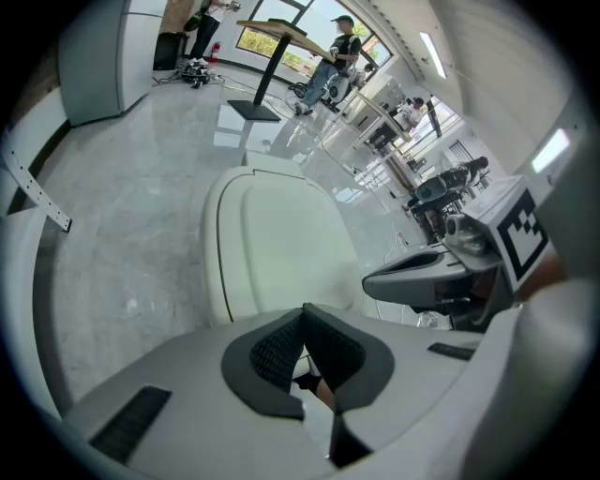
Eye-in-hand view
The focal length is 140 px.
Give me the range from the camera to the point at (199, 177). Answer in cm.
Roughly 54.5 centimetres.

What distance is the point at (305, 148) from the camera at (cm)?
Around 111.6 centimetres.

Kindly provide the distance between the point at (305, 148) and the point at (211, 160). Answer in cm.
Around 80.5 centimetres.

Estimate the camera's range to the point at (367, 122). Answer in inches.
Looks like 133.9 inches.

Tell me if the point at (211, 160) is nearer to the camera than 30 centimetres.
no

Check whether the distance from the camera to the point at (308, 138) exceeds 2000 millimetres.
no

